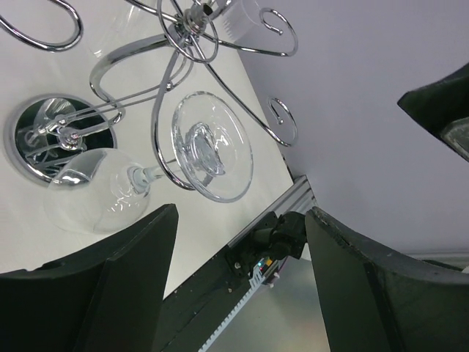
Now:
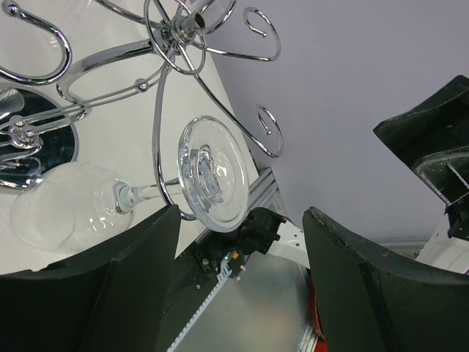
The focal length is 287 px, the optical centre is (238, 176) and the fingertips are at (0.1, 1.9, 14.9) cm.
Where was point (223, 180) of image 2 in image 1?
[224, 153]
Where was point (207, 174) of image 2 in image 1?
[205, 148]
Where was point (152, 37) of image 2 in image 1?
[164, 28]
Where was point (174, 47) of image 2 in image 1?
[185, 37]
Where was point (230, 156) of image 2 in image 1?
[230, 131]
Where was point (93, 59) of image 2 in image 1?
[118, 52]
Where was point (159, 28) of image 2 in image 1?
[172, 21]
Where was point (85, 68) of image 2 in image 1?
[111, 61]
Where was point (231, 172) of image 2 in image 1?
[233, 146]
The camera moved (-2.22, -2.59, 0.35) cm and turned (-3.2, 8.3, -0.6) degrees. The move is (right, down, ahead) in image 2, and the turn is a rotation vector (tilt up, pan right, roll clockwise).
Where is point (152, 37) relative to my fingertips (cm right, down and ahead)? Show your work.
Match in image 1: (164, 28)
Lens distortion: small
Corrected for the turn = (164, 28) rotated by (3.2, -8.3, 0.6) degrees = (116, -2)
Parallax in y = -2 − 37 = -39 px
Pixels from centre = -2 − 176 = -178 px
Depth = (focal length × move down − pixels from centre × move ahead) / parallax = (287 × (-2.59) − (-178) × 0.35) / (-39) = (-743.33 − (-62.3)) / (-39) = -681.03 / (-39) = 17.5 cm
Right of the camera = (x − centre x) × depth / focal length = (152 − 238) × 17.5 / 287 = -5.2 cm
Down from the camera = (y − centre y) × depth / focal length = (37 − 176) × 17.5 / 287 = -8.5 cm
From the fingertips = (right, down, depth) − fingertips = (-5.2, -8.5, 17.5) − (0.1, 1.9, 14.9) = (-5.3, -10.4, 2.6) cm
Would closing now pinch that exact spot? no
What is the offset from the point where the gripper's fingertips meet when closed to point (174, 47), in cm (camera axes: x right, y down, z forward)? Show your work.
Match in image 1: (185, 37)
Lens distortion: small
Corrected for the turn = (185, 37) rotated by (3.2, -8.3, 0.6) degrees = (140, 10)
Parallax in y = 10 − 47 = -37 px
Pixels from centre = 10 − 176 = -166 px
Depth = (focal length × move down − pixels from centre × move ahead) / parallax = (287 × (-2.59) − (-166) × 0.35) / (-37) = (-743.33 − (-58.1)) / (-37) = -685.23 / (-37) = 18.5 cm
Right of the camera = (x − centre x) × depth / focal length = (174 − 238) × 18.5 / 287 = -4.1 cm
Down from the camera = (y − centre y) × depth / focal length = (47 − 176) × 18.5 / 287 = -8.3 cm
From the fingertips = (right, down, depth) − fingertips = (-4.1, -8.3, 18.5) − (0.1, 1.9, 14.9) = (-4.2, -10.2, 3.6) cm
Would closing now pinch that exact spot? no
